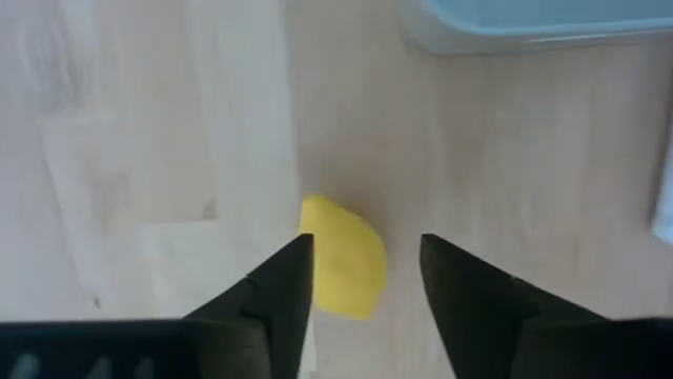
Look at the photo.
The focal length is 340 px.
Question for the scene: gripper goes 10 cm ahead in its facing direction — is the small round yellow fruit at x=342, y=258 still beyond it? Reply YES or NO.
NO
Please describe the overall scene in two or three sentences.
The photograph looks down at a pale, wood-patterned surface, with two dark gripper fingers extending from the lower edge on either side of a rounded, slightly angular yellow object. Part of a light blue container is visible at the upper right, and a pale object is cut off by the right edge. The image is somewhat blurry, so fine details are difficult to discern.
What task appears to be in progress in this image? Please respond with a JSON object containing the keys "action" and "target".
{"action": "grasp", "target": "yellow object"}
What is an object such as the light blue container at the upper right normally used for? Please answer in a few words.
Holding or storing items
